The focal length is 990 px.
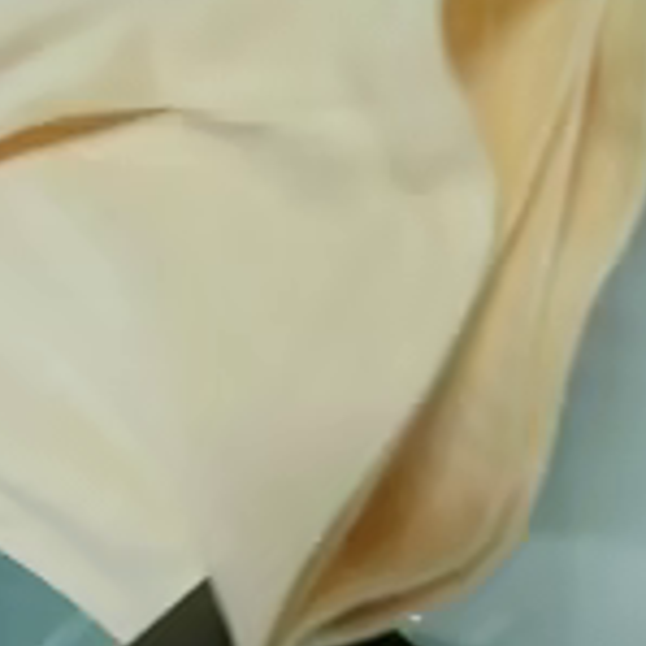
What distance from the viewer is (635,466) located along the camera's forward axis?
7.91 inches

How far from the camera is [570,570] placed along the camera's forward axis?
21.9 centimetres

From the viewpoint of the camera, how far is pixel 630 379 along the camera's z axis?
19.5 cm

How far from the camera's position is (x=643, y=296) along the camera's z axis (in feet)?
0.617

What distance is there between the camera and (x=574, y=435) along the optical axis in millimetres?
206

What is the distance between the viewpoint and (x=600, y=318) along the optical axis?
194mm

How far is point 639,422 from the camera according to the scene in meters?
0.197

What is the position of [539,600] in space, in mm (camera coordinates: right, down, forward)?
(49, 63, 226)

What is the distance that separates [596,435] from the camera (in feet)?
0.667

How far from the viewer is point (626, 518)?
0.206 m
